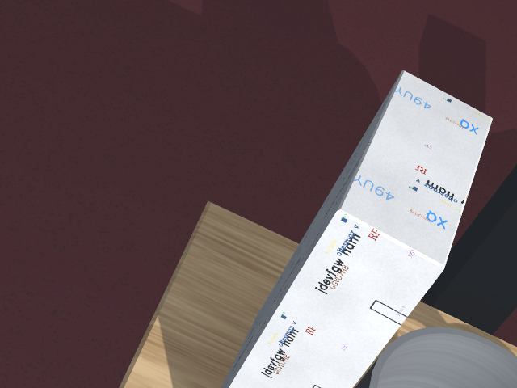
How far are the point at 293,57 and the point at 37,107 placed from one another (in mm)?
601

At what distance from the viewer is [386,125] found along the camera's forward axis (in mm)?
371

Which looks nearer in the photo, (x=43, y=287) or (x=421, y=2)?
(x=43, y=287)

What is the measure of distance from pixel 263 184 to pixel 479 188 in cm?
48.9

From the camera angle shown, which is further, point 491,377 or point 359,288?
point 491,377

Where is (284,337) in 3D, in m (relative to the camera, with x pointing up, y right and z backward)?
(-0.052, 0.010, -0.381)

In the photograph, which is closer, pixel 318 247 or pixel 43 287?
pixel 318 247

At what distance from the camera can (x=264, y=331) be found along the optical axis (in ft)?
1.257

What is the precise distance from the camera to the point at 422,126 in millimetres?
378

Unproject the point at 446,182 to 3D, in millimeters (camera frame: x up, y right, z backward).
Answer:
(4, 65, -362)

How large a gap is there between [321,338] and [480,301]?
56.34 inches

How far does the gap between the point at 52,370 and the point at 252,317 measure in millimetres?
1080

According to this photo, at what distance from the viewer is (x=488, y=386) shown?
1.418ft

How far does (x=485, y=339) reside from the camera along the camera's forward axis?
42.1 cm

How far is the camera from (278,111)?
6.848ft

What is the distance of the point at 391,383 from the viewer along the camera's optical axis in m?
0.439

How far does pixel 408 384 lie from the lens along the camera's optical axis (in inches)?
17.44

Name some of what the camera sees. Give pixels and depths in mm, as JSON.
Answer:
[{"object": "box", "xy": [368, 245], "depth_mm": 339}]
